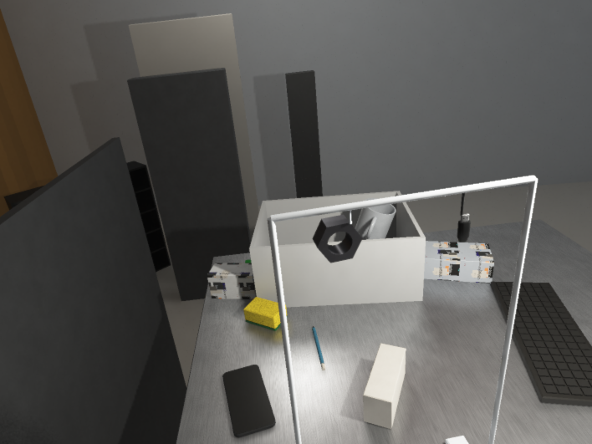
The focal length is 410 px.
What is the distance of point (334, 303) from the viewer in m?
1.016

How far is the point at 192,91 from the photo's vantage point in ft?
6.524

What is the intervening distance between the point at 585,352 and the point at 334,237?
0.666 meters

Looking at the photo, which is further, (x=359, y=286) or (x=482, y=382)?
(x=359, y=286)

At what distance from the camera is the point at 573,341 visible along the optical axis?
0.821 metres

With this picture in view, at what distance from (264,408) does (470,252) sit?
2.147 feet

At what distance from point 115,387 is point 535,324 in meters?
0.923

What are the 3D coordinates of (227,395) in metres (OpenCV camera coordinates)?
(-0.129, 0.328, 0.774)

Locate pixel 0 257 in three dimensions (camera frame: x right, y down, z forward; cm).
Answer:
(-43.3, 5.3, 59.4)

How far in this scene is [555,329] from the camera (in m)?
0.857

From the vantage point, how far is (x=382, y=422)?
2.278 ft

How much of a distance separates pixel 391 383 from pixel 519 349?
11.99 inches

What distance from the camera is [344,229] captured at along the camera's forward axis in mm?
386

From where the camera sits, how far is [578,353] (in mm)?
793

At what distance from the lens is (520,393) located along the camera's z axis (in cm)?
74.0

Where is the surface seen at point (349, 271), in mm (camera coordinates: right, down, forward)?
(124, 116, 977)

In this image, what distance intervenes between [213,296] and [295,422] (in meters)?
0.649

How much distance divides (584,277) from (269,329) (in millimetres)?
781

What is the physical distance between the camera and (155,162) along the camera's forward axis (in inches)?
83.20

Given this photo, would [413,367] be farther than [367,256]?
No
